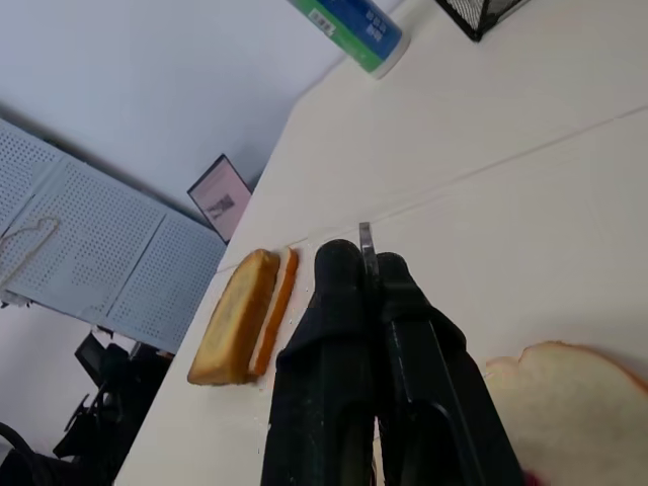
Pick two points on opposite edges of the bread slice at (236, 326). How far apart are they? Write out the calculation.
Real span ≈ 13.9 cm
Edges: (214, 384), (267, 251)
Span in pixels = √((267 − 214)² + (384 − 251)²) = 143 px
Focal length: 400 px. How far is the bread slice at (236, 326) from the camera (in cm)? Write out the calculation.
Distance from the camera = focal length × real span ÷ span in pixels = 400 × 13.9 ÷ 143 = 38.9 cm
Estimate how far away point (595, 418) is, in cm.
12.4
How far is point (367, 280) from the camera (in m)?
0.09
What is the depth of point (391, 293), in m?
0.08
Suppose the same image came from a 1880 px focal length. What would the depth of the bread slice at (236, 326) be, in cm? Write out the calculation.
Distance from the camera = focal length × real span ÷ span in pixels = 1880 × 13.9 ÷ 143 = 182.7 cm
